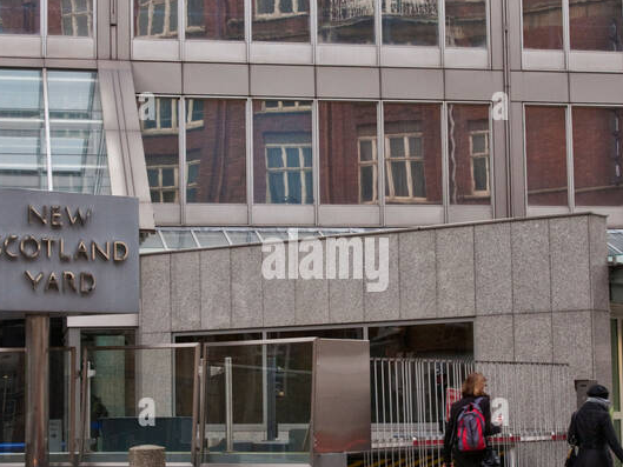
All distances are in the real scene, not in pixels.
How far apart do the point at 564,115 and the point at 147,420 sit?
18.3 metres

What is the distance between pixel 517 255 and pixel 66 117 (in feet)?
39.0

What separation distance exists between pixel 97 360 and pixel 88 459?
1.25 m

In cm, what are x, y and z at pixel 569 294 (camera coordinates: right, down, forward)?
(380, 91, 1935)

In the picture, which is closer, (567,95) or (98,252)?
(98,252)

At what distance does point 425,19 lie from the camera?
31.4 metres

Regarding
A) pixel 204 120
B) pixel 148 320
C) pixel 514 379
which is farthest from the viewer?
pixel 204 120

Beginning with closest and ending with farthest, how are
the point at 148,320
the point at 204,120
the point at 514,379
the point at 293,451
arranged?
1. the point at 293,451
2. the point at 514,379
3. the point at 148,320
4. the point at 204,120

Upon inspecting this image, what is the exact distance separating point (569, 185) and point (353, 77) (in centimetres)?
574

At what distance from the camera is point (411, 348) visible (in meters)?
21.7

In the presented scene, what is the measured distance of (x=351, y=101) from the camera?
3090cm

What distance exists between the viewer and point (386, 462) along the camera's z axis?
1593cm

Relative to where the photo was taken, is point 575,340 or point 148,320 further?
point 148,320

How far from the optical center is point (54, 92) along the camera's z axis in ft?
94.8

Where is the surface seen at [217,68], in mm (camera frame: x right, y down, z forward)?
(-2154, -3757, 30427)

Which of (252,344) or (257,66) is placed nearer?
(252,344)

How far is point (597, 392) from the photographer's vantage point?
14.5m

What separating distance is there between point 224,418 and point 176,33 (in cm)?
1660

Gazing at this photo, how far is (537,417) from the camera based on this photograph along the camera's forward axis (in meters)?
18.5

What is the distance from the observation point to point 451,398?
17022 millimetres

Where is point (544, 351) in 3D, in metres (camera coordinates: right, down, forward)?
(3.49, 1.76, 19.58)

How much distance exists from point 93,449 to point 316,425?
3322 mm

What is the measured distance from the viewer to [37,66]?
97.3 ft
